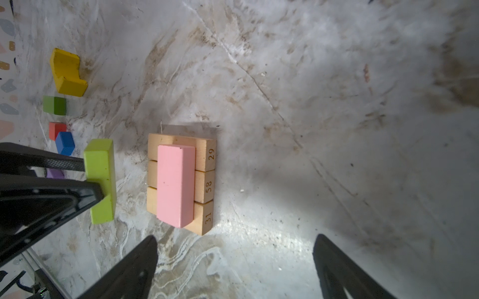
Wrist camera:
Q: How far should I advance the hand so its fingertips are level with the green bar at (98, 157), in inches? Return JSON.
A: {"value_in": 1.9}
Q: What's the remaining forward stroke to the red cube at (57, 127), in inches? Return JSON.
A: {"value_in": 8.8}
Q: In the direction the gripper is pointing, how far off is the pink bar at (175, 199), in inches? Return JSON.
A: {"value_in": 1.5}
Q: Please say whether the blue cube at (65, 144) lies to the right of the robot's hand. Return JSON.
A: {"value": false}
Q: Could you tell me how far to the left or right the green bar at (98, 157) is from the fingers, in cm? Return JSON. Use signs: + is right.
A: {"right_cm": -10.0}
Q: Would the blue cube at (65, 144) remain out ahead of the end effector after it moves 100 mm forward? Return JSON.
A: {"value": true}
